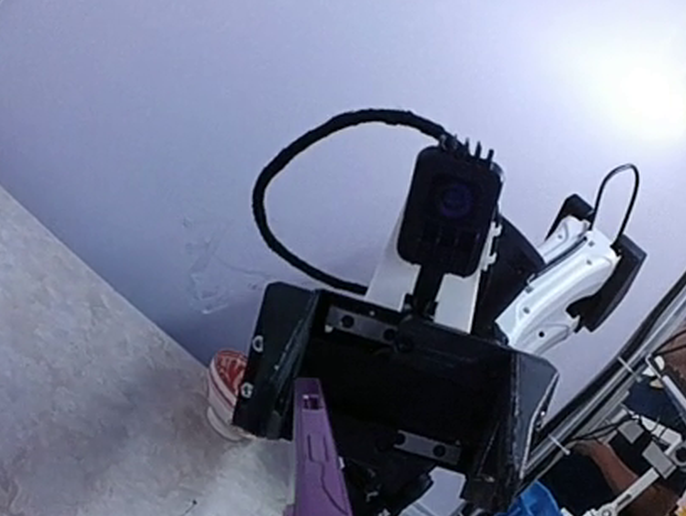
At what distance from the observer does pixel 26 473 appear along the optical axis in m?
0.35

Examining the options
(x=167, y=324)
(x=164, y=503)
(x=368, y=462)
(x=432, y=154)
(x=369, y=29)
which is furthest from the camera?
(x=167, y=324)

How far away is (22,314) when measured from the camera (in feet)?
1.63

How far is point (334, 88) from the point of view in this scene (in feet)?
2.38

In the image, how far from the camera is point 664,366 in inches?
28.71

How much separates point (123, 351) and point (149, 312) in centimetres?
19.4

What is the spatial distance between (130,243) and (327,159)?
0.931 ft

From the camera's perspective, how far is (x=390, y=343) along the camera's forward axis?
0.26 meters

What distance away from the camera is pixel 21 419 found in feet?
1.27

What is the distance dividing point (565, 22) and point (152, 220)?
603 millimetres

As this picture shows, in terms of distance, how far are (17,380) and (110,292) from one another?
0.26 m

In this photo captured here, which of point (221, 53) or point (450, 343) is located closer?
point (450, 343)

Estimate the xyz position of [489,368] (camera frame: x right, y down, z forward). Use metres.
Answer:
(0.063, 0.046, 0.246)

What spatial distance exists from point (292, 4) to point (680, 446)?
2.830ft

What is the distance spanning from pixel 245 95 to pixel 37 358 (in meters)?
0.42

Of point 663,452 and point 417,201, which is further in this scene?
point 663,452

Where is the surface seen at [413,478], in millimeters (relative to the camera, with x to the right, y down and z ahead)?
(33, 98, 255)

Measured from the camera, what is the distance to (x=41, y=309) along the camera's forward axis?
0.53 meters

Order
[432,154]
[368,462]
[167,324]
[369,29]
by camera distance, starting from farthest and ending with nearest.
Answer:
1. [167,324]
2. [369,29]
3. [368,462]
4. [432,154]

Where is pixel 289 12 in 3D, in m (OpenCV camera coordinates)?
(-0.064, -0.311, 0.710)

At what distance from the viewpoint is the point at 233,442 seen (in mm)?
599

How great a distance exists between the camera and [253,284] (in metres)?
0.77

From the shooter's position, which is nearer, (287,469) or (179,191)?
(287,469)
